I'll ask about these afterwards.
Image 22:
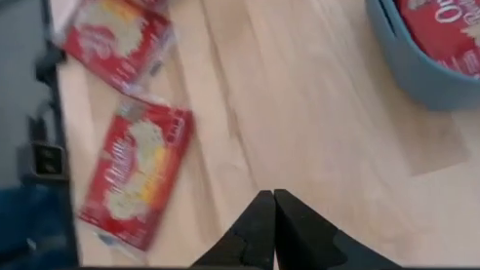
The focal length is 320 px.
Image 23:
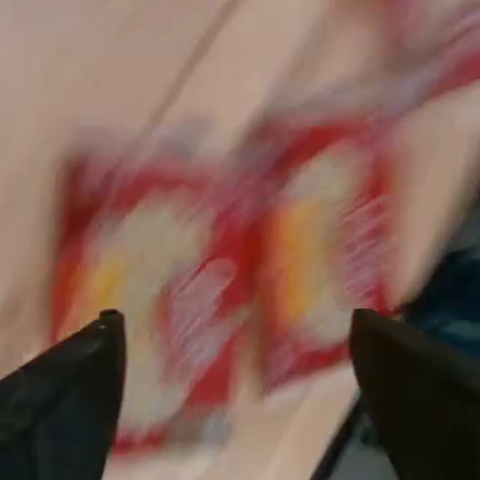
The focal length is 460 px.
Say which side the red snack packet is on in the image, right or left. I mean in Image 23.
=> right
